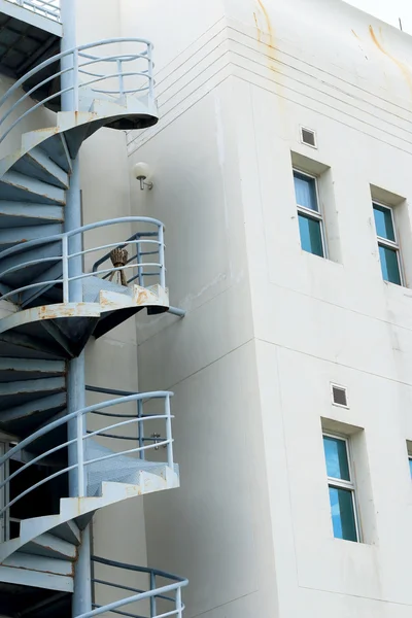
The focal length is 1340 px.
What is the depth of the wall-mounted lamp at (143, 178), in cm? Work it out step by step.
Opposite edges: (140, 162), (147, 190)
Physical size ≈ 37.6 cm
Apparent size = √((147 - 140)² + (190 - 162)²) = 29 px
Depth = focal length · physical size / apparent size = 1340 · 37.6 / 29 = 1737.4 cm
